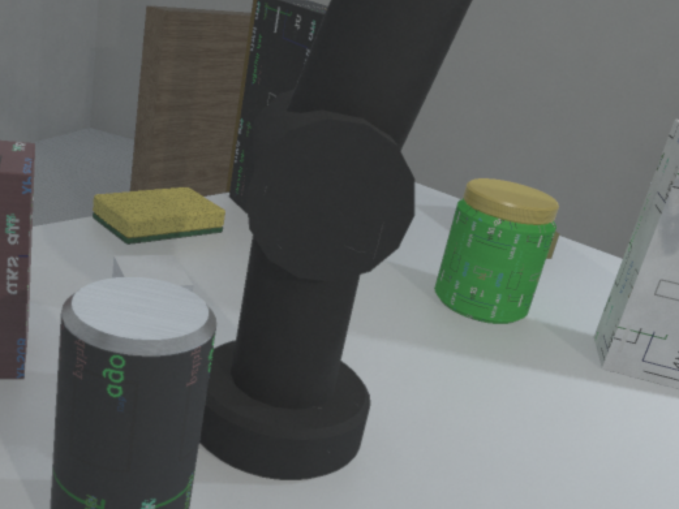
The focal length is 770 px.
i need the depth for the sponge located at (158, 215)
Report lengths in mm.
698 mm

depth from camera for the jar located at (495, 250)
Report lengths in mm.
649 mm

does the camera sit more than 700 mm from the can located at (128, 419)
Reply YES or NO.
NO

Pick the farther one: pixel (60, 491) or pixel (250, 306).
Pixel (250, 306)

